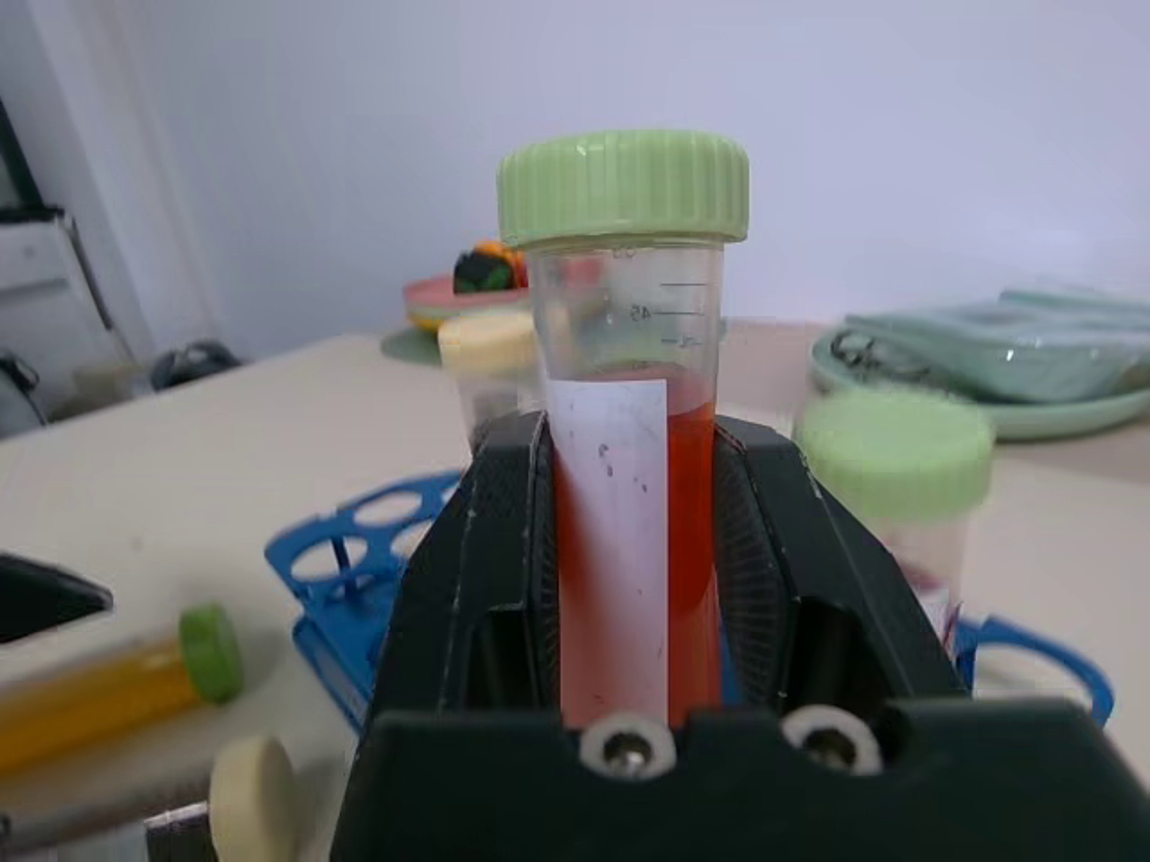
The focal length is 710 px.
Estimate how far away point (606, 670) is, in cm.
9.7
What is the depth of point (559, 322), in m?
0.088
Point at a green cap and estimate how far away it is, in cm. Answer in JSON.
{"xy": [601, 184], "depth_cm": 7.7}
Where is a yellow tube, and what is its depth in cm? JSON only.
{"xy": [94, 701], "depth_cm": 23.5}
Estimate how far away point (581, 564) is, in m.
0.094
